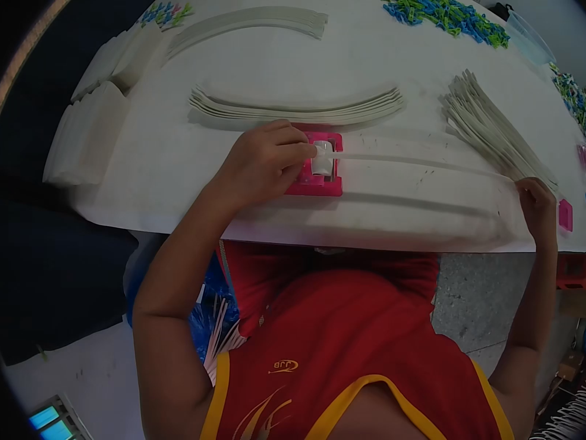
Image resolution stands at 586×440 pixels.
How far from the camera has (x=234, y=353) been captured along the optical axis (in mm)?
242

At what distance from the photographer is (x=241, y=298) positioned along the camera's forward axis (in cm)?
47.7

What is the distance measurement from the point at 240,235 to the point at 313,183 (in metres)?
0.154

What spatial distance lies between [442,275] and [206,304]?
1.189 meters

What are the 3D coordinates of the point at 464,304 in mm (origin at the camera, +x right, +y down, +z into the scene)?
(973, 487, 944)

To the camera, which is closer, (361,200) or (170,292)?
(170,292)

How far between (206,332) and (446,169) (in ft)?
3.387

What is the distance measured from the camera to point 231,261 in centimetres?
48.7

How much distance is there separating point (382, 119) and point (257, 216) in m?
0.279

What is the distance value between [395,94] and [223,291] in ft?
2.251

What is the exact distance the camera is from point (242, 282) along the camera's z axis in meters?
0.472

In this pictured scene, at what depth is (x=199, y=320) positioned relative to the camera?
840 millimetres

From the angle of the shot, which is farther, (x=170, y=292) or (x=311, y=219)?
(x=311, y=219)

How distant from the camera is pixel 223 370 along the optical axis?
0.207m

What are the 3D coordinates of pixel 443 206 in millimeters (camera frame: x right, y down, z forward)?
(271, -26, 341)

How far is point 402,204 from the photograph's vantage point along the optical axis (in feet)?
1.130

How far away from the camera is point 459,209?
0.337 metres

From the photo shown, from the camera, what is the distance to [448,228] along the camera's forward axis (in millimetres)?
337

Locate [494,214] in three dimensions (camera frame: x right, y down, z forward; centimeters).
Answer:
(41.7, -1.3, 32.6)

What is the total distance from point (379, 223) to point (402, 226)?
0.141 feet
